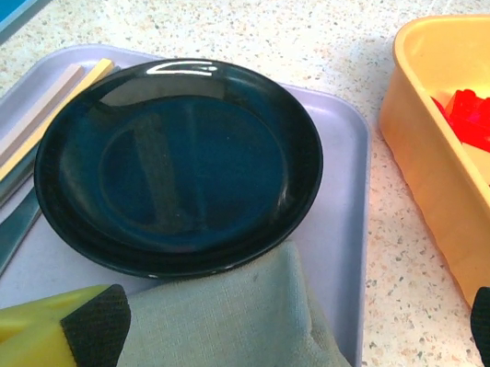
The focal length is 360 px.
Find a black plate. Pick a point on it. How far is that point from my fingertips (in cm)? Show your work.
Where the fingertips would meet: at (299, 306), depth: about 9.3 cm
Black plate: at (180, 166), depth: about 20.0 cm
Ahead = object depth - fingertip depth = 20.0 - 9.3 = 10.7 cm
Right of the fingertips: about -6.5 cm
Down from the fingertips: about -3.9 cm
Distance = sqrt(ahead^2 + right^2 + down^2) = sqrt(10.7^2 + (-6.5)^2 + (-3.9)^2) = 13.1 cm
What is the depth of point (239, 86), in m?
0.228
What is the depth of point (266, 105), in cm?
22.5
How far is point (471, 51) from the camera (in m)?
0.255
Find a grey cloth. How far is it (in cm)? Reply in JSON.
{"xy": [244, 331], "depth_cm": 14.5}
